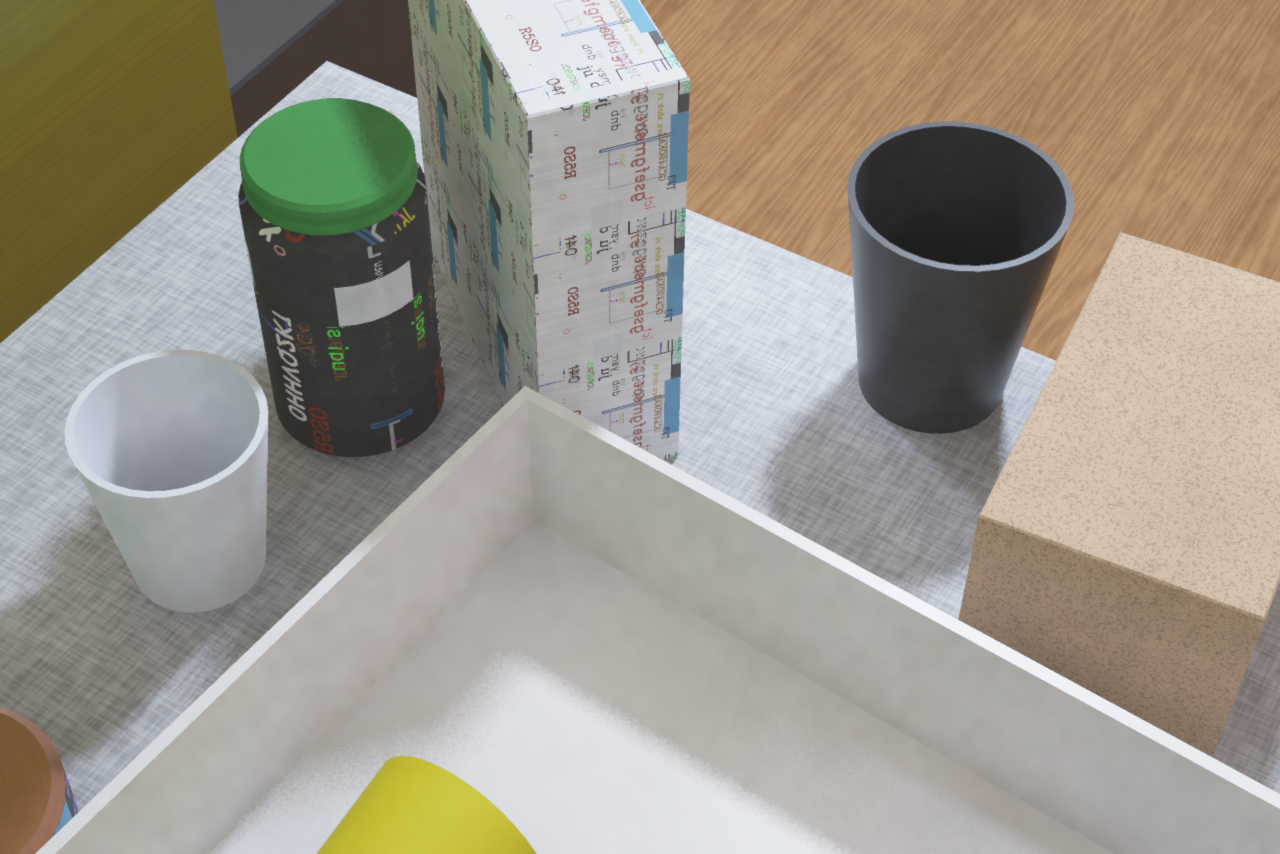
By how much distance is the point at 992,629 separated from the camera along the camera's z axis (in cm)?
76.1

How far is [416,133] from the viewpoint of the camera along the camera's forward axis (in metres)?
1.00

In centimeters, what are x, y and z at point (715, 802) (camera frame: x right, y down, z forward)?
(2.7, 13.5, 74.8)

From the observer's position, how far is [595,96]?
711mm

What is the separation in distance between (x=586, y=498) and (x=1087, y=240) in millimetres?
1619

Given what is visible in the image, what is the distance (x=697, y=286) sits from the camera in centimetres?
93.3

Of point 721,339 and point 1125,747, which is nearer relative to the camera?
point 1125,747

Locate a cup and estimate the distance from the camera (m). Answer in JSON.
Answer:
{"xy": [943, 313], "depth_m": 0.808}

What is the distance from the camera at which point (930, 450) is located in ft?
2.85

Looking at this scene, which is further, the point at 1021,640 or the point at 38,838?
the point at 1021,640

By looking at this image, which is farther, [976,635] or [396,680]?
[396,680]

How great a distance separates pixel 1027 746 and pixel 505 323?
265 millimetres

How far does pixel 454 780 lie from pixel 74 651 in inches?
8.04

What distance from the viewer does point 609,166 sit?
0.73m

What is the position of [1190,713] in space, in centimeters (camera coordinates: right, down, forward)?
(19.7, 10.3, 74.3)

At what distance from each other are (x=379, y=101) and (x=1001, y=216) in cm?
32.8

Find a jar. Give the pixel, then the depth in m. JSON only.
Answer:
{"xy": [343, 275], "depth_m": 0.779}

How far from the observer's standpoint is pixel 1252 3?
2.62 m

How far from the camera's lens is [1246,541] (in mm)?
715
